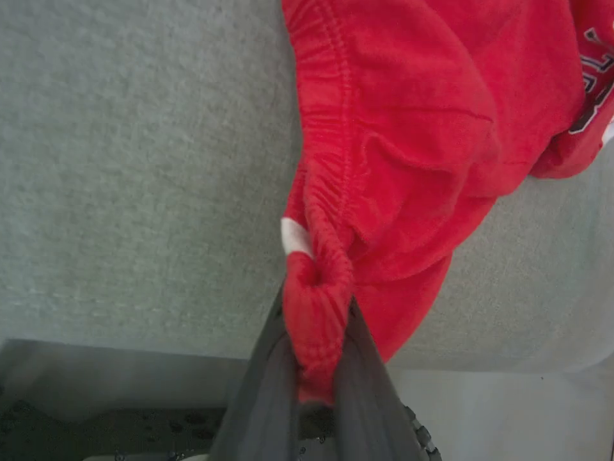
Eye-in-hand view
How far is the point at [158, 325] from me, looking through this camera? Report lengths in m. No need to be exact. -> 0.12m
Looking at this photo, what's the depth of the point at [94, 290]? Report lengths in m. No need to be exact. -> 0.11m
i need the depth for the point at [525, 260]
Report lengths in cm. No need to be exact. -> 23cm
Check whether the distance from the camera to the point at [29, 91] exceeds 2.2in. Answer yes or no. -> Yes
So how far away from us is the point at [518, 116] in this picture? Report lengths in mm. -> 172mm
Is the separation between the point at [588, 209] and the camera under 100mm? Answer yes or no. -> No
